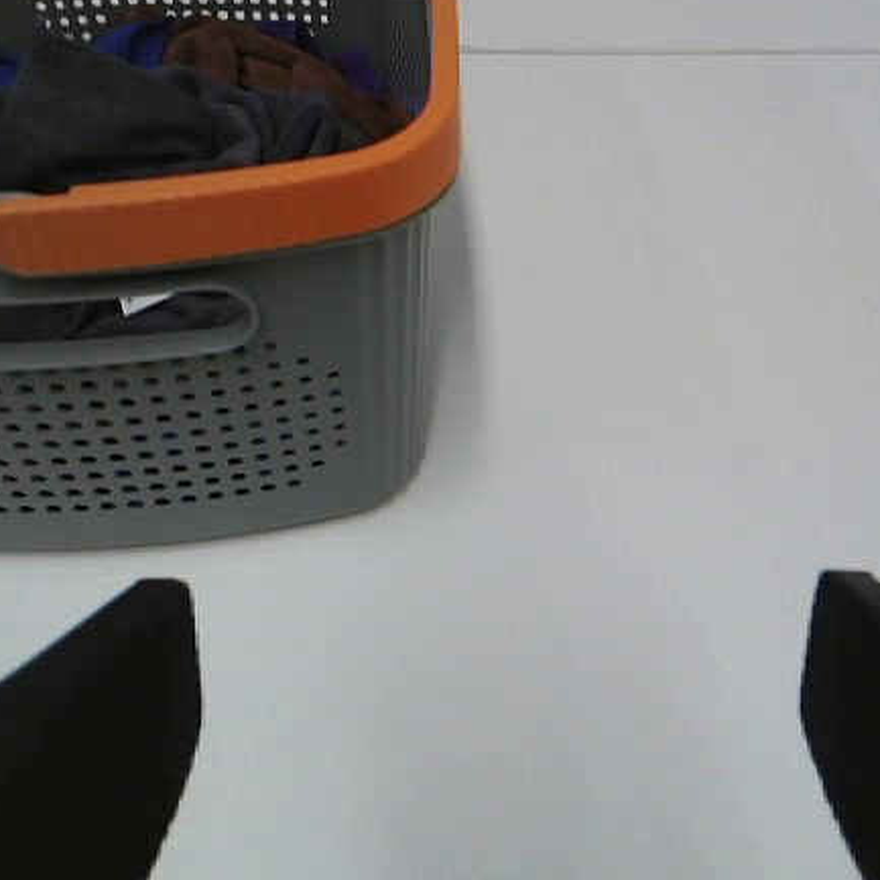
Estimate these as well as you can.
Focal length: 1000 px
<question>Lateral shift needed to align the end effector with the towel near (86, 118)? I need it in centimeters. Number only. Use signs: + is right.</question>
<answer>-16.4</answer>
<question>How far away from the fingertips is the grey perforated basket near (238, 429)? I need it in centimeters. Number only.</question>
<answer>27.4</answer>
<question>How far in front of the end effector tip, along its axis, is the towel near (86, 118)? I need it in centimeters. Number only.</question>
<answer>32.3</answer>
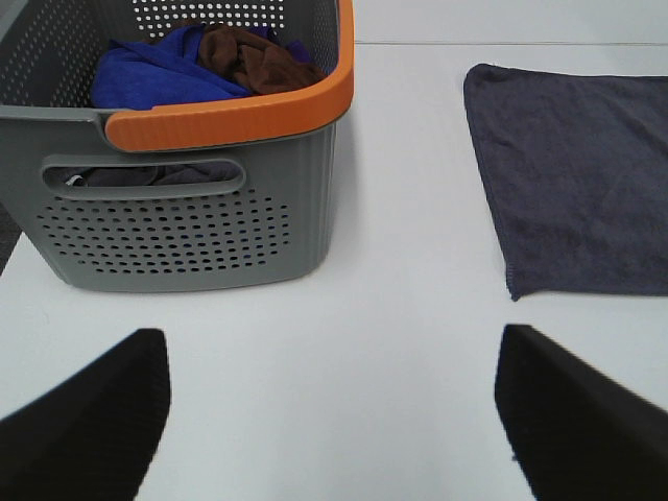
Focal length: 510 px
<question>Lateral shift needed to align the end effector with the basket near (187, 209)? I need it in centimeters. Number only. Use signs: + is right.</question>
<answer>-9.3</answer>
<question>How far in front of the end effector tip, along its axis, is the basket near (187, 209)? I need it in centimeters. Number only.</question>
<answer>22.6</answer>
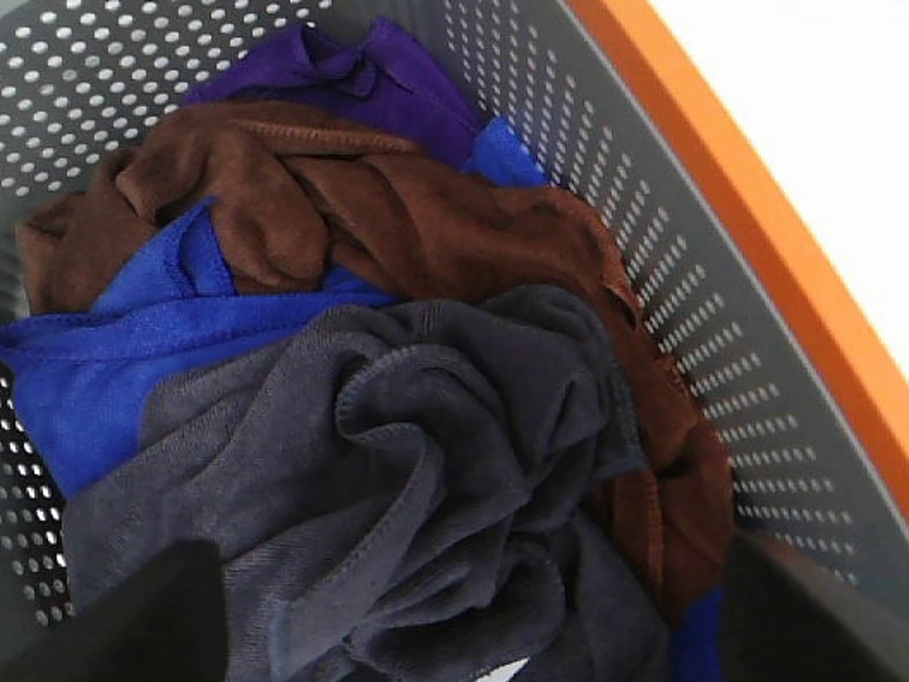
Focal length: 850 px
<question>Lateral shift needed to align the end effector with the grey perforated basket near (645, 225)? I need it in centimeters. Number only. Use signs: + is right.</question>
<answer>+6.0</answer>
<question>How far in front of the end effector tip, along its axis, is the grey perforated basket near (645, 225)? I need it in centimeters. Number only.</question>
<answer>17.3</answer>
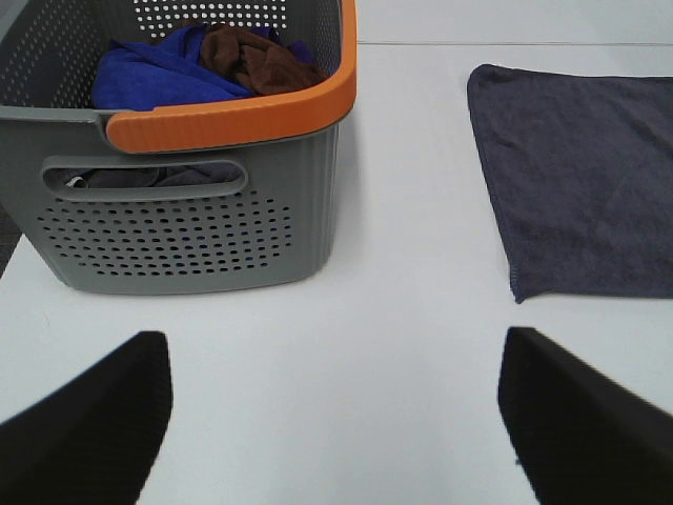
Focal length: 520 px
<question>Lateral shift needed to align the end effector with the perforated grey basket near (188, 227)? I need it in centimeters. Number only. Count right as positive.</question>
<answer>-9.7</answer>
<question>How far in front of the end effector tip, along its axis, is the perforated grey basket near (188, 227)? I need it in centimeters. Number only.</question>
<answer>23.5</answer>
